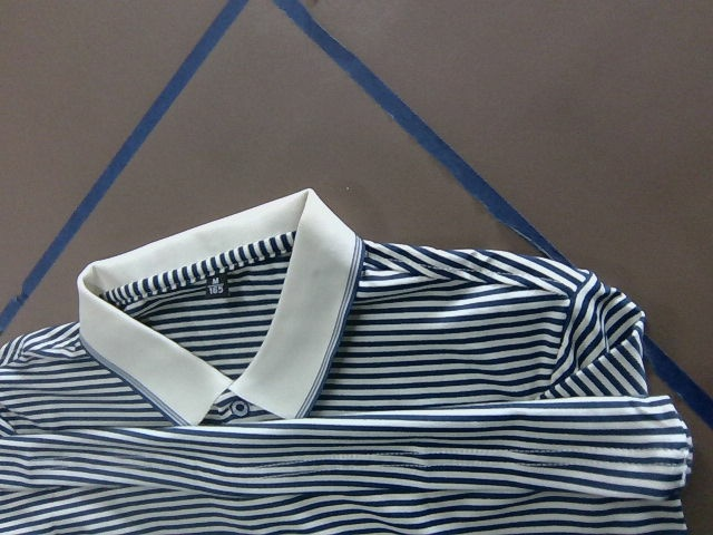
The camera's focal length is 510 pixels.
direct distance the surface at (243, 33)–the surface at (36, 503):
34.1 centimeters
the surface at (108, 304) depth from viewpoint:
31.7 centimeters
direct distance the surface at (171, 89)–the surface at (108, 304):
13.7 centimeters
